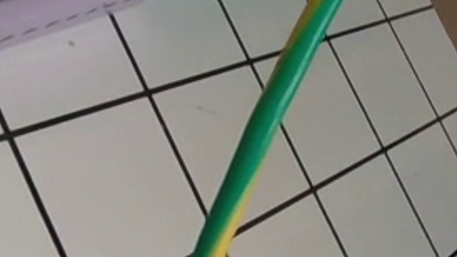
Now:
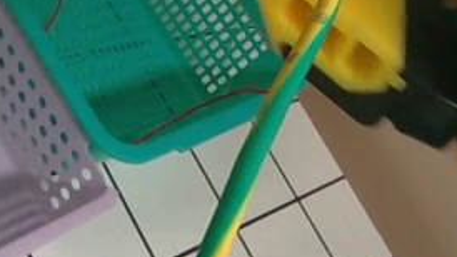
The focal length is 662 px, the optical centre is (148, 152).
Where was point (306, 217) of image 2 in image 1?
[395, 40]
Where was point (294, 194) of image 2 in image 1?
[384, 14]
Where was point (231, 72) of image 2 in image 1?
out of view
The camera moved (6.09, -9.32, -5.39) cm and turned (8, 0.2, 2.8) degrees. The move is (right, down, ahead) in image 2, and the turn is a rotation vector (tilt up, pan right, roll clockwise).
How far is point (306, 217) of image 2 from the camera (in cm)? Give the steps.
In image 1: (395, 40)
Lens distortion: small
With the camera's turn undone = (395, 40) rotated by (-8, -0.2, -2.8) degrees = (385, 122)
Shift in y = 122 - 217 = -95 px
Pixels from centre = 122 - 152 = -30 px
Depth = (focal length * move down - pixels from centre * move ahead) / shift = (662 * (-9.32) - (-30) * (-5.39)) / (-95) = (-6169.84 - 161.7) / (-95) = -6331.54 / (-95) = 66.6 cm
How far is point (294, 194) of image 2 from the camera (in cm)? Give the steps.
In image 1: (384, 14)
Lens distortion: small
With the camera's turn undone = (384, 14) rotated by (-8, -0.2, -2.8) degrees = (372, 97)
Shift in y = 97 - 194 = -97 px
Pixels from centre = 97 - 152 = -55 px
Depth = (focal length * move down - pixels from centre * move ahead) / shift = (662 * (-9.32) - (-55) * (-5.39)) / (-97) = (-6169.84 - 296.45) / (-97) = -6466.29 / (-97) = 66.7 cm
